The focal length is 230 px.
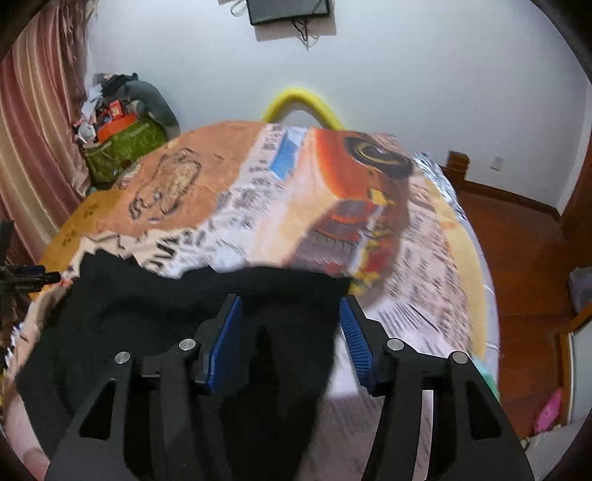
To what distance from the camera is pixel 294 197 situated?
34.5 centimetres

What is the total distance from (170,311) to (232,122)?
0.608 m

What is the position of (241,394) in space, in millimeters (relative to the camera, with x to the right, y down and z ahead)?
(-33, 100, 128)

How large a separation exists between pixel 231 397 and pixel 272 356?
4.3 cm

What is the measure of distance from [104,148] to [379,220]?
5.282ft

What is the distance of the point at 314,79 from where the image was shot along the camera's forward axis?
0.949 m

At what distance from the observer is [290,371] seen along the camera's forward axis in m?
0.143

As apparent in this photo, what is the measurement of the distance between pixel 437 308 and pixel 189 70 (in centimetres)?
158.8

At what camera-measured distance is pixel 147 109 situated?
109.3cm

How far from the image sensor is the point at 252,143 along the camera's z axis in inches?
19.46

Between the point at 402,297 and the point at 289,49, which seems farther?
the point at 289,49

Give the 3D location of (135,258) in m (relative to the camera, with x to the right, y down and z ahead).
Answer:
(-0.230, 0.019, 0.287)

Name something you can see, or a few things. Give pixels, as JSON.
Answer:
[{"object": "striped curtain", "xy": [33, 148]}]

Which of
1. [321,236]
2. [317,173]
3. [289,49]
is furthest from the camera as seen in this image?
[289,49]

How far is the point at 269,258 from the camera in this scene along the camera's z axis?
22.3 cm

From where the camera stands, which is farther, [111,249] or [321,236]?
[111,249]

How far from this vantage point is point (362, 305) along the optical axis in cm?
17.6

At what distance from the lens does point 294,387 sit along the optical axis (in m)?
0.135
